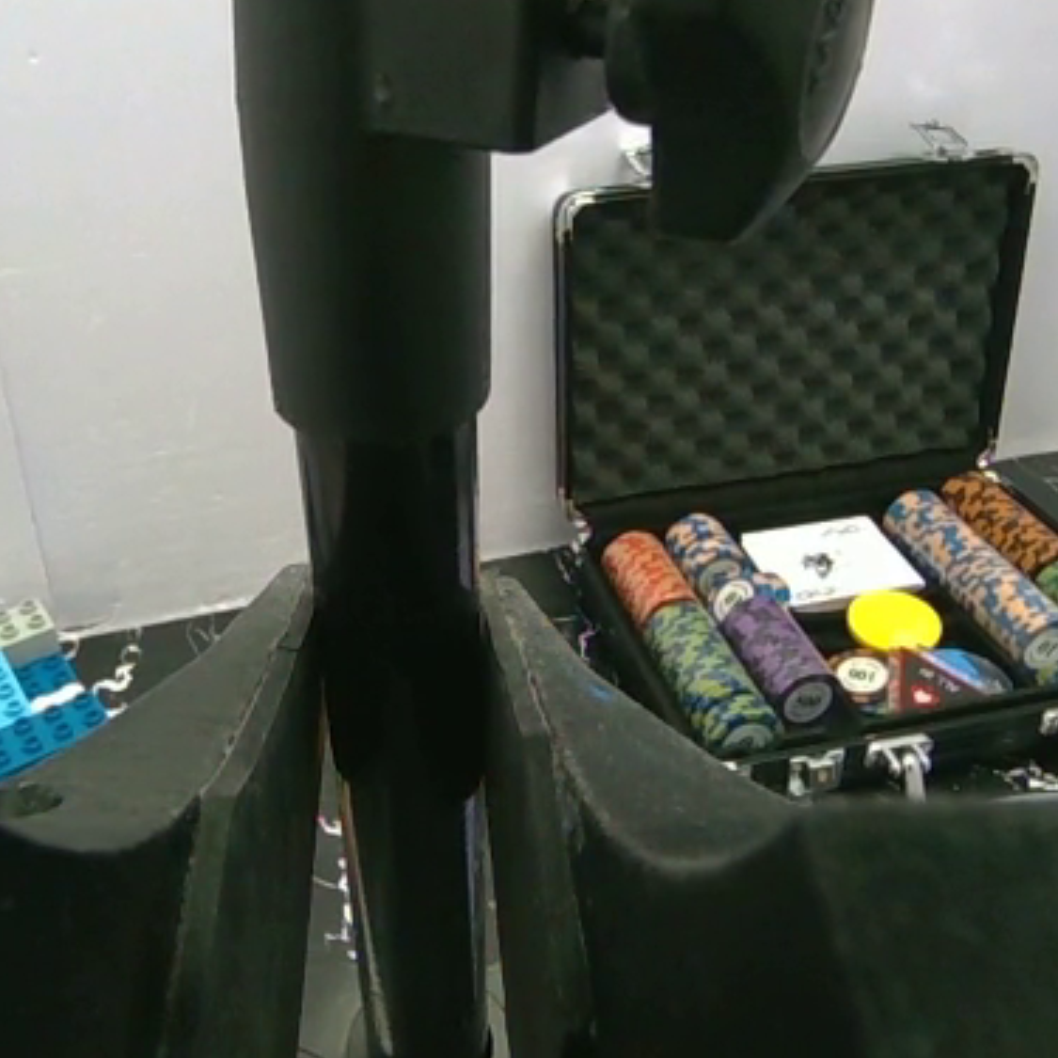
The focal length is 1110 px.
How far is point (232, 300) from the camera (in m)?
0.620
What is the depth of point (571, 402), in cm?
67.5
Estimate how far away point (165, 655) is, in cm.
66.9
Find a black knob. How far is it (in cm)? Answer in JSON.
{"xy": [734, 32], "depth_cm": 7.7}
